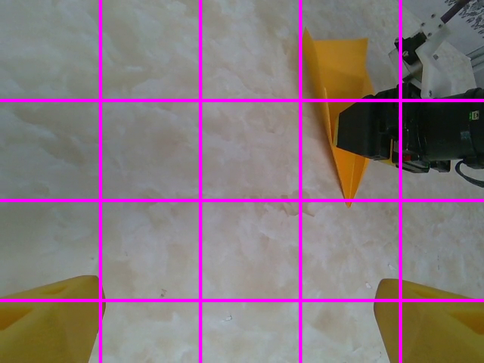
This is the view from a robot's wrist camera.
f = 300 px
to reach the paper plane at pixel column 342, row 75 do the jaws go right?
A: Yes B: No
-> A
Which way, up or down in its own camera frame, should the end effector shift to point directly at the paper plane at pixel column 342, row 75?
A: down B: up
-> B
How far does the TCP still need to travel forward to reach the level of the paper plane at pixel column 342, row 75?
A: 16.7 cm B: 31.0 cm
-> B
